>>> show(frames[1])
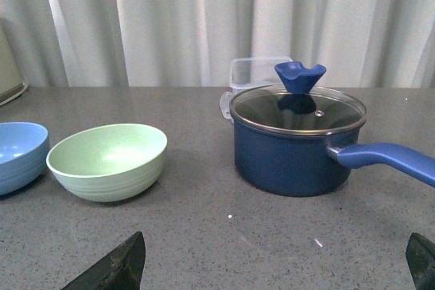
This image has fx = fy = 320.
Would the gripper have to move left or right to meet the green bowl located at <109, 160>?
Left
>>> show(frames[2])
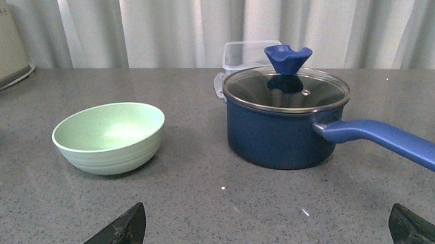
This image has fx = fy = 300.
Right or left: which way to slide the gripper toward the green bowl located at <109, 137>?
Left
